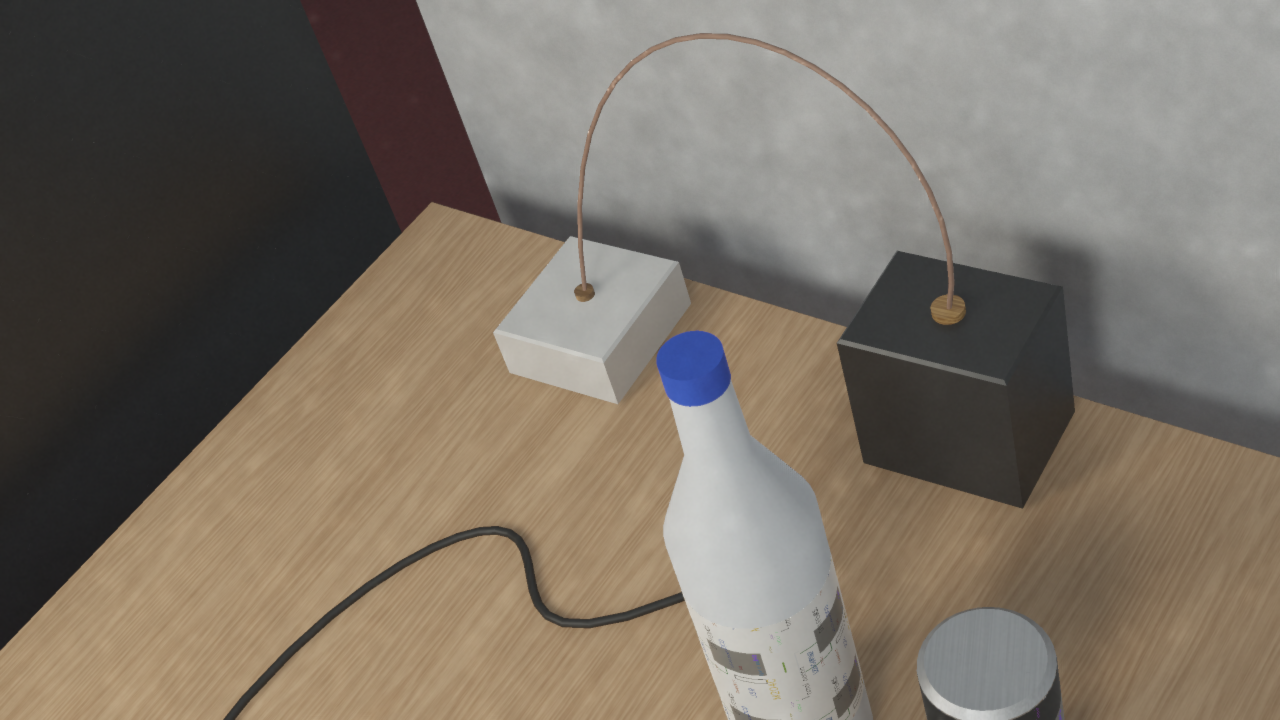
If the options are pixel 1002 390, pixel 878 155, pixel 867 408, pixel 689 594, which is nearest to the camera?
pixel 689 594

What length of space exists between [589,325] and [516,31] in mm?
244

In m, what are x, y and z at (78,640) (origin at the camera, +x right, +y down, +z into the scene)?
(-0.364, 0.182, 1.172)

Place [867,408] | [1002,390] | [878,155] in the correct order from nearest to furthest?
[1002,390]
[867,408]
[878,155]

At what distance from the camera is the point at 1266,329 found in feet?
3.55

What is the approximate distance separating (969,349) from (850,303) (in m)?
0.29

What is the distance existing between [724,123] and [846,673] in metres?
0.45

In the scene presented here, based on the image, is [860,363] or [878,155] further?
[878,155]

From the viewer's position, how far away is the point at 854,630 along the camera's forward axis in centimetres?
103.6

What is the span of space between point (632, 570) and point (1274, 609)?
370 millimetres

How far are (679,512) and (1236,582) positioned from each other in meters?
0.35

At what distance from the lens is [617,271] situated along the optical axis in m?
1.23

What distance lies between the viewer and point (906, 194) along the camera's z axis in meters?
1.18

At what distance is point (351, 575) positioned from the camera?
1156mm

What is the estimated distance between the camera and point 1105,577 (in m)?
1.02

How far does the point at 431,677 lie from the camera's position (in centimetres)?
108.4

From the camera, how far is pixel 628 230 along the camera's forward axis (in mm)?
1403

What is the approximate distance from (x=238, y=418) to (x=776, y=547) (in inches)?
22.36

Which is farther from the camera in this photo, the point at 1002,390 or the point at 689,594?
the point at 1002,390

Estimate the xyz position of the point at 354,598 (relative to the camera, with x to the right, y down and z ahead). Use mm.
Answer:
(-179, 150, 1136)

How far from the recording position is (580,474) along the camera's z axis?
1.17 m

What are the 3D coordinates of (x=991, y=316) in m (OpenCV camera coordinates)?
(0.200, -0.025, 1.028)
